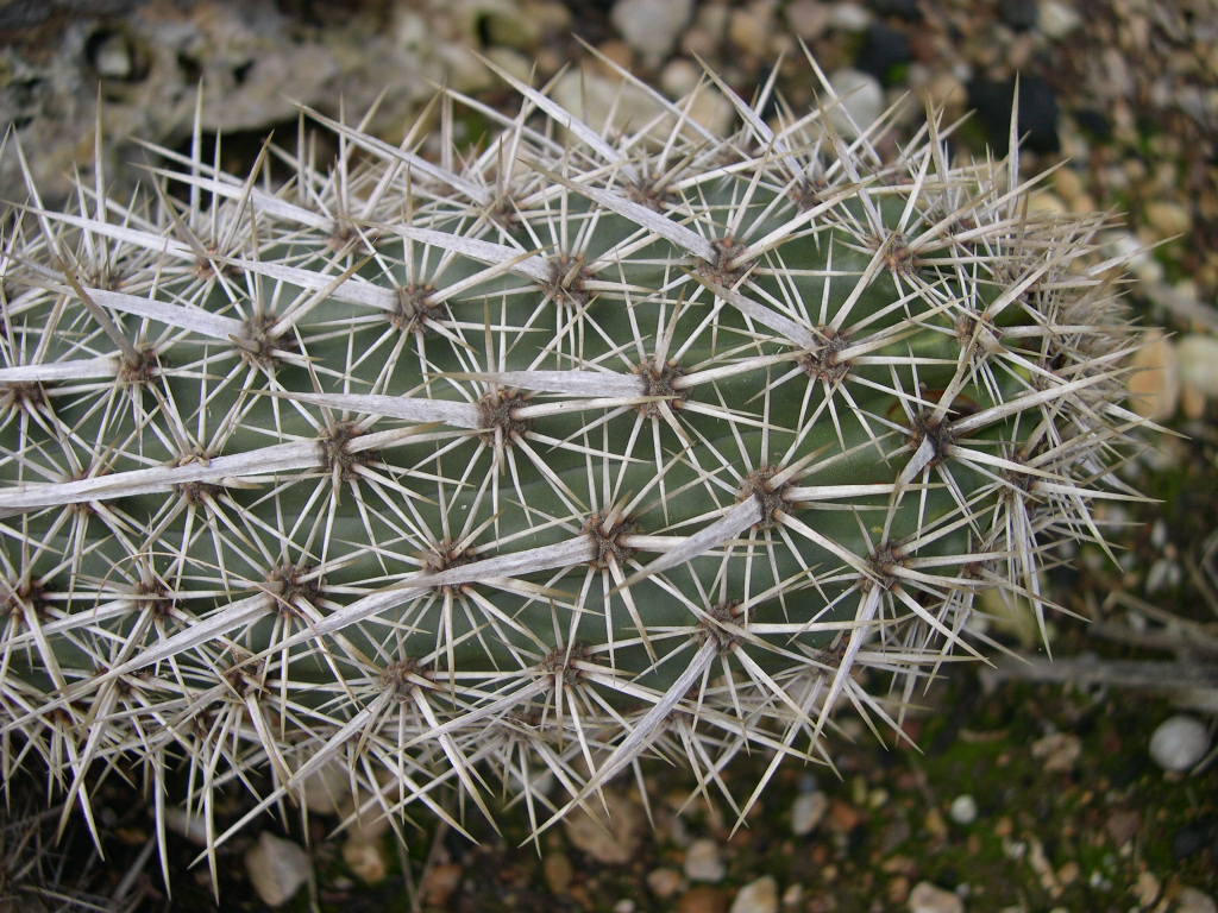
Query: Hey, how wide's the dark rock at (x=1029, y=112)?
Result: 0.016 meters
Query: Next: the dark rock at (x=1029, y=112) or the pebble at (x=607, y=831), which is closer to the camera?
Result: The pebble
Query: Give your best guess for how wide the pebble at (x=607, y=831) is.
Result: 0.011 meters
